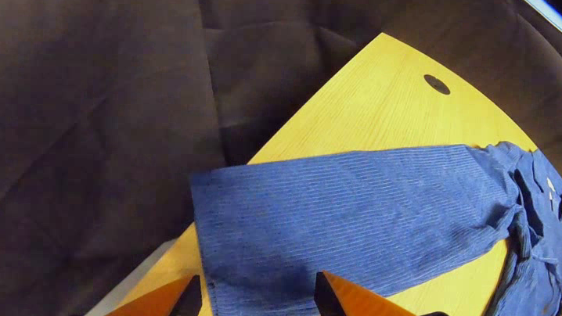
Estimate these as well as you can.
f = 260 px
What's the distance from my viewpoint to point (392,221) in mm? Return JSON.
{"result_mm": 198}
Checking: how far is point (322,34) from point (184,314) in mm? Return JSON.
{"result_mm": 514}
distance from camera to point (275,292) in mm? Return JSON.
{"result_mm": 152}
